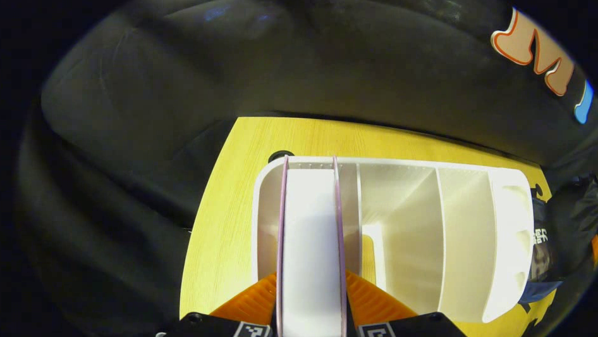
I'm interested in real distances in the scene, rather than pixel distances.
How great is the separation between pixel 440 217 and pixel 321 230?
13.4cm

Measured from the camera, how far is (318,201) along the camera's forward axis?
0.435 feet

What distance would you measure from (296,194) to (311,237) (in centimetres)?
3.5

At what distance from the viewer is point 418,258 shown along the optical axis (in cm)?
18.7

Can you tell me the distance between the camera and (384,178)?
0.196 meters

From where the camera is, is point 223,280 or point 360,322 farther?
point 223,280

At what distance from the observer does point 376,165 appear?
0.176m

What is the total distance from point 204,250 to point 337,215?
0.927ft

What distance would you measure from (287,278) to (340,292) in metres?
0.031

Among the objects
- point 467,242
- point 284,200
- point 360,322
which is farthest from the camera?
point 467,242

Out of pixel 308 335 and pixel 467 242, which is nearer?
pixel 308 335

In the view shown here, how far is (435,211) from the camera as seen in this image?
17.2 centimetres

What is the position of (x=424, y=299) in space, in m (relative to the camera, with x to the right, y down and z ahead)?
(0.137, 0.161, 0.144)

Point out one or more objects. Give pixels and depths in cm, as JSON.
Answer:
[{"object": "yellow table", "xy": [227, 211], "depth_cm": 33.3}, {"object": "book", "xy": [313, 261], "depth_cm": 10.5}, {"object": "white bookshelf", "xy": [416, 235], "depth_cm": 20.3}]

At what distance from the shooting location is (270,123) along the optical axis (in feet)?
1.445

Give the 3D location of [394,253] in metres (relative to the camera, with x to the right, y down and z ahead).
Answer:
(0.143, 0.143, 0.256)

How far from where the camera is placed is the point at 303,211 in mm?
128

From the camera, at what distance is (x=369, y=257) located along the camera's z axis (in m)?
0.293
